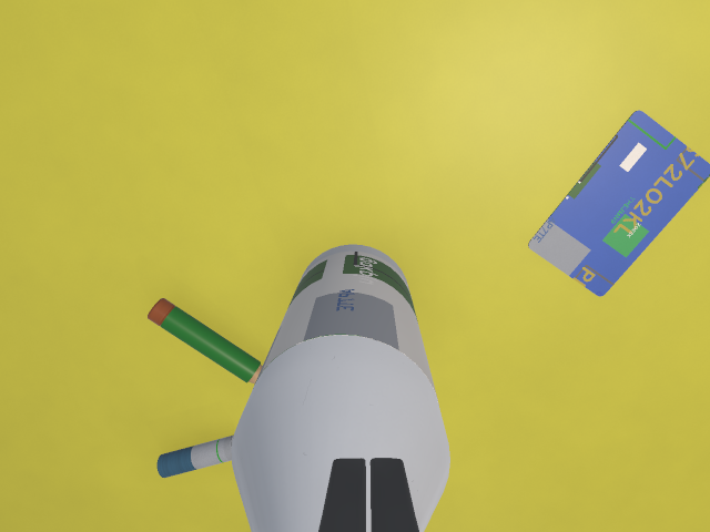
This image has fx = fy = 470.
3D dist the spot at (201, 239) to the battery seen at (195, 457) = 13.4 cm
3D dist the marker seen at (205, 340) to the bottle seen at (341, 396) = 16.3 cm
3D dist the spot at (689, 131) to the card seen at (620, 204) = 4.7 cm
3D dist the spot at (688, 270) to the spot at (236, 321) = 25.5 cm
